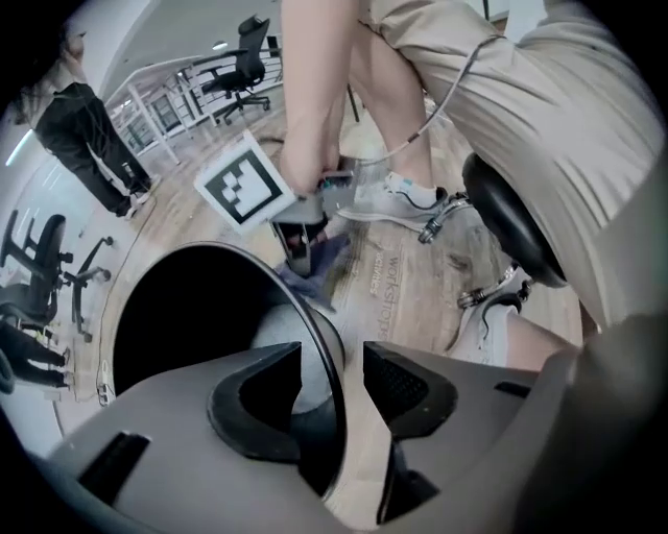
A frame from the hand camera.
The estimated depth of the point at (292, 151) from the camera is 133 mm.
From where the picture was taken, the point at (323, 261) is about 254 mm away.
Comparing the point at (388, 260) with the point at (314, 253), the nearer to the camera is the point at (314, 253).
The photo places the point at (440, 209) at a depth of 320 mm.
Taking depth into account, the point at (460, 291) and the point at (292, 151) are 424 mm apart.
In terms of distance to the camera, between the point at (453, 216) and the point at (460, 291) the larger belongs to the point at (453, 216).
